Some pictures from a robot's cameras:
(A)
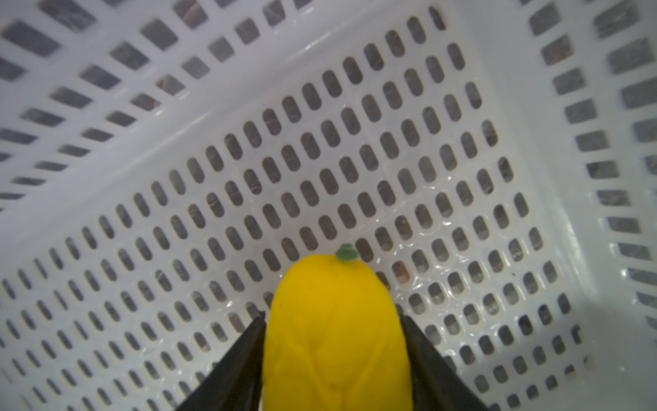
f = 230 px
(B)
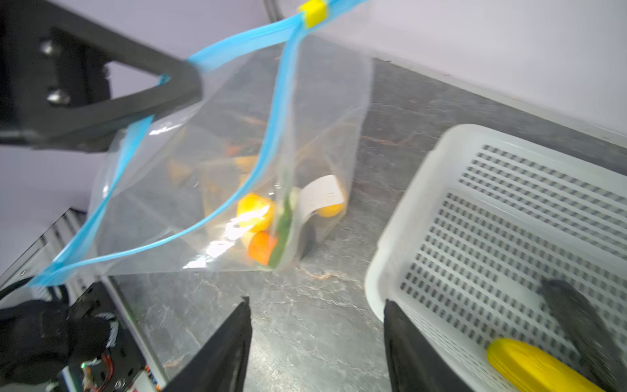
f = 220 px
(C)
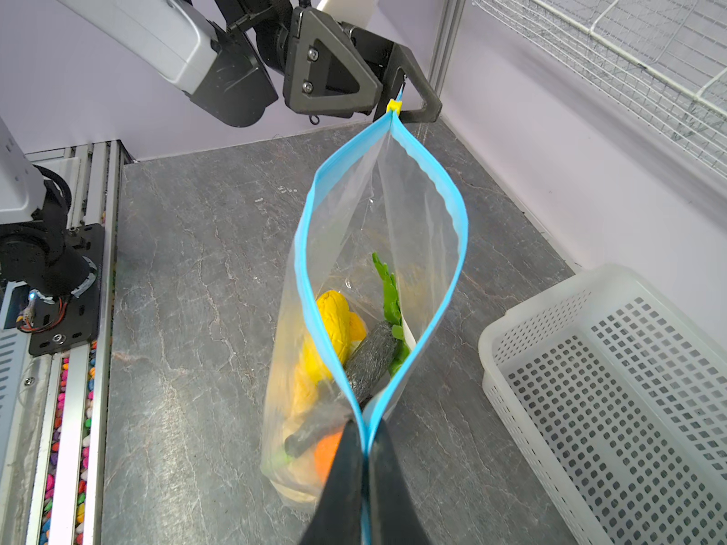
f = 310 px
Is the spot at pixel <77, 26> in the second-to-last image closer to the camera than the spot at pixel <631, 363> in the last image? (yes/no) Yes.
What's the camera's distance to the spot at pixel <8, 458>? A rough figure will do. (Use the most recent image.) 34cm.
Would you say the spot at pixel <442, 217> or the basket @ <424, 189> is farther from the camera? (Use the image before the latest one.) The spot at pixel <442, 217>.
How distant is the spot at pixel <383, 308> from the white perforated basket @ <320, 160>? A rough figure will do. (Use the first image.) 6cm.
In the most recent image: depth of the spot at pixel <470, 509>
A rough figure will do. 34cm.
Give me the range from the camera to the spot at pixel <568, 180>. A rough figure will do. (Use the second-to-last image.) 26cm.
